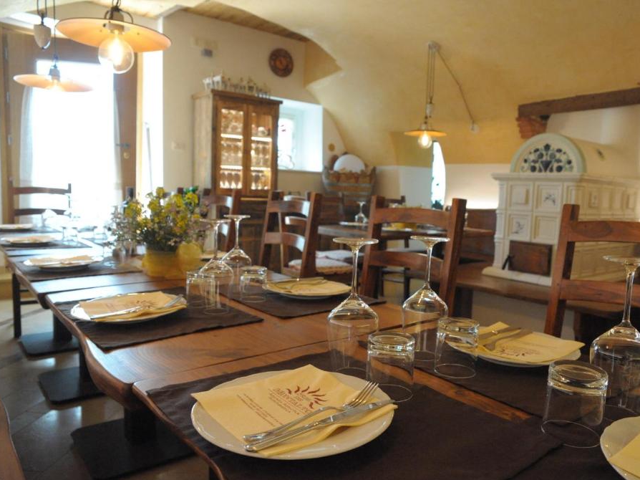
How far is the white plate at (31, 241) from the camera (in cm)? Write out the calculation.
Endpoints: (2, 242), (54, 239)
True size ~ 27.6 cm
Size in the image = sqrt((54 - 2)**2 + (242 - 239)**2) = 52 px
Focal length ~ 490 px
Depth = focal length * true size / size in the image = 490 * 27.6 / 52 = 260.1 cm
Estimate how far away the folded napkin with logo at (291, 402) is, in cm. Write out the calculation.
Endpoints: (199, 435), (396, 405)
True size ~ 28.9 cm
Size in the image = sqrt((396 - 199)**2 + (435 - 405)**2) = 199 px
Depth = focal length * true size / size in the image = 490 * 28.9 / 199 = 71.2 cm
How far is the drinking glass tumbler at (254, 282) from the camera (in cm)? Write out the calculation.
Endpoints: (253, 265), (253, 302)
True size ~ 11.2 cm
Size in the image = 302 - 265 = 37 px
Depth = focal length * true size / size in the image = 490 * 11.2 / 37 = 148.3 cm
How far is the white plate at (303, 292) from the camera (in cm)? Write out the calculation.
Endpoints: (267, 292), (349, 289)
True size ~ 24.7 cm
Size in the image = sqrt((349 - 267)**2 + (292 - 289)**2) = 82 px
Depth = focal length * true size / size in the image = 490 * 24.7 / 82 = 147.6 cm
